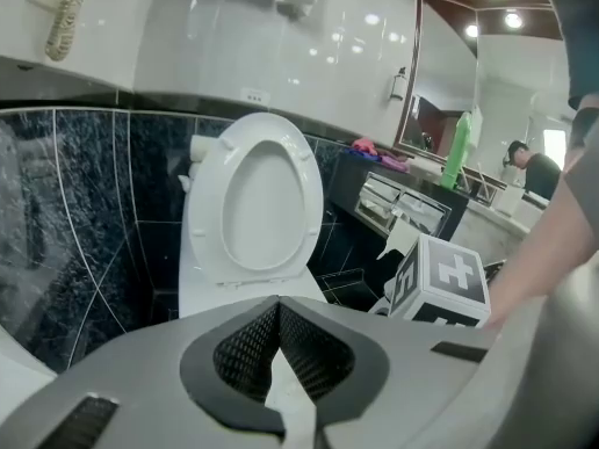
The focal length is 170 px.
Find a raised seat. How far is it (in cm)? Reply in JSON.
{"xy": [255, 193], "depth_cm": 45.5}
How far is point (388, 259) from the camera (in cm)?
100.9
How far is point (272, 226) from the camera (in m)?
0.487
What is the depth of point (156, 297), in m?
0.735
